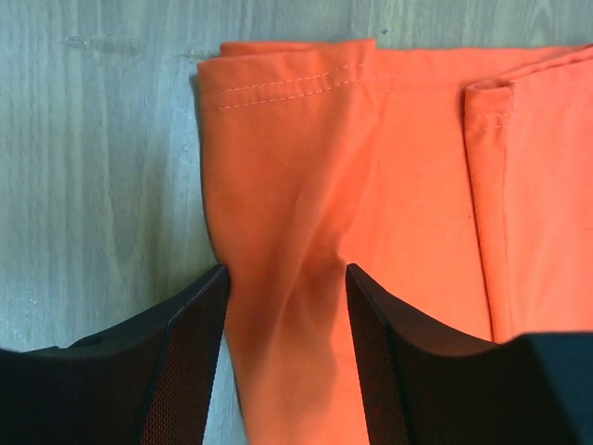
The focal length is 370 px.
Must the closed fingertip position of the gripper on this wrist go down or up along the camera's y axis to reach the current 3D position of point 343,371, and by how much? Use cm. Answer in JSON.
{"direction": "down", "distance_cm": 5.0}

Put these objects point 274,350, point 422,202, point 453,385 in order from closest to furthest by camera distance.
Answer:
1. point 453,385
2. point 274,350
3. point 422,202

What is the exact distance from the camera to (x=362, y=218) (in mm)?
171

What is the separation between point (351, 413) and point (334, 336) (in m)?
0.04

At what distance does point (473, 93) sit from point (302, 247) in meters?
0.12

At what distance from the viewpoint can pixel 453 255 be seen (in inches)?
7.77

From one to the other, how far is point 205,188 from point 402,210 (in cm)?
9.5

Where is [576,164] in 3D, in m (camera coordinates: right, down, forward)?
(0.177, -0.038, 0.230)

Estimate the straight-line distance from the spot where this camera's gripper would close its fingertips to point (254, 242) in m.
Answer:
0.02

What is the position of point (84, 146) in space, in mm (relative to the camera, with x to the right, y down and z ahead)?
(-75, -28, 127)

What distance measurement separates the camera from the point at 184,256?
0.476 feet

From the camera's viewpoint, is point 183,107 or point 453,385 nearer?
point 453,385

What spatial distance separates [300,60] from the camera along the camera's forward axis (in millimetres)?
147

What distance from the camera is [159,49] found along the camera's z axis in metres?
0.13

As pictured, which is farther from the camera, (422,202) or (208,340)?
(422,202)

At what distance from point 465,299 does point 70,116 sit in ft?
0.68

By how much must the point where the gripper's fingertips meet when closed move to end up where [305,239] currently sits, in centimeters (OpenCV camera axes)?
(0.8, -1.3, 0.7)

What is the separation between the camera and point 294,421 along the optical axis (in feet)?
0.55

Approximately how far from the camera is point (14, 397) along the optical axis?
43 millimetres

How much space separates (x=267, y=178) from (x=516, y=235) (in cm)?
15.8

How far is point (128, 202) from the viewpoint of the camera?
0.442 feet

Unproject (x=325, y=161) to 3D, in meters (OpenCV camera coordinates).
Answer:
(0.012, -0.027, 0.155)

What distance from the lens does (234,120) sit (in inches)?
5.67

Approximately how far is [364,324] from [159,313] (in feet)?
0.18

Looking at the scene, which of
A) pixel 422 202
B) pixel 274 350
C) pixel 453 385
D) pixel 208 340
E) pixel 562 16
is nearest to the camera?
pixel 453 385

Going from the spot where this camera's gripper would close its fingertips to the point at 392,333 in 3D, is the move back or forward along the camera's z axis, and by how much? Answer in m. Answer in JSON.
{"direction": "back", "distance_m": 0.070}

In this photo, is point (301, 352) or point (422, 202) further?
point (422, 202)
